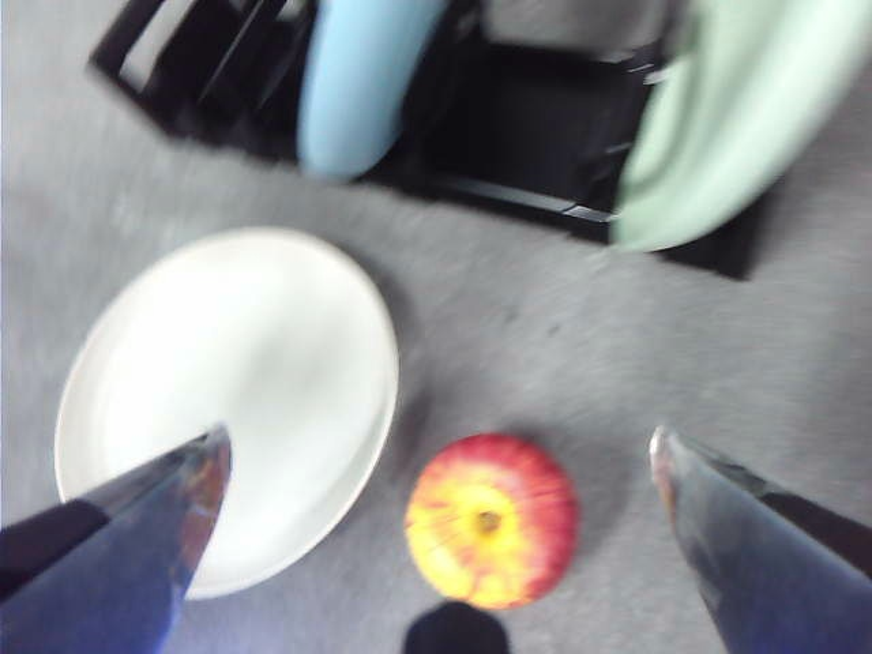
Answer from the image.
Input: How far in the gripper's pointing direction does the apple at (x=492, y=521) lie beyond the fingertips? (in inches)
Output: 3.2 in
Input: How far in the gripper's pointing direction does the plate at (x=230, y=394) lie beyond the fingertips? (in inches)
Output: 7.8 in
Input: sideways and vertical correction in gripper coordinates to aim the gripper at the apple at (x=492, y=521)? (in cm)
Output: 1.8 cm right, then 8.5 cm down
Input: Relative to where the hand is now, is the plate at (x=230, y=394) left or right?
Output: left
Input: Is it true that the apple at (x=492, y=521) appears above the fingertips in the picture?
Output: no
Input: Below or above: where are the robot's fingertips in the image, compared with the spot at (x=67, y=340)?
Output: below
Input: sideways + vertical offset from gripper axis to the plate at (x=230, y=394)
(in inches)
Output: 4.8 in left, then 3.6 in down
